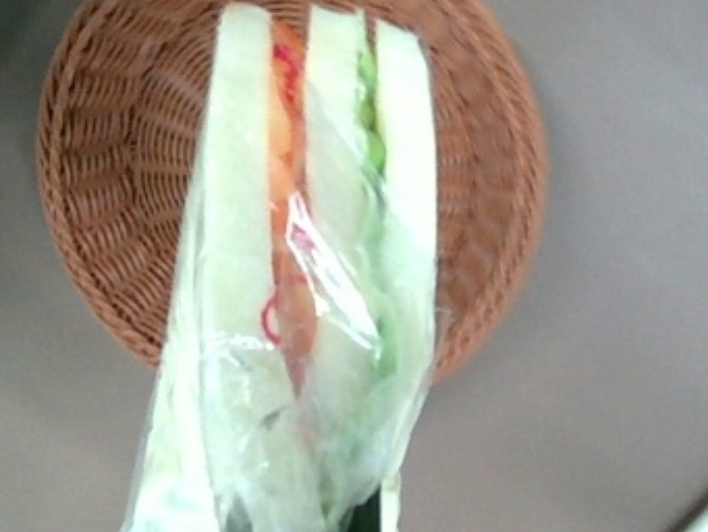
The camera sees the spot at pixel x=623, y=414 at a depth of 535 mm.
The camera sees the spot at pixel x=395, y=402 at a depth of 141 mm.
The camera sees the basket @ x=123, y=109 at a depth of 502 mm.
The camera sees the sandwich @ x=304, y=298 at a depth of 140 mm.
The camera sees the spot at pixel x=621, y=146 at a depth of 484 mm.
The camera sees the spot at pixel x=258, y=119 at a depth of 154 mm.
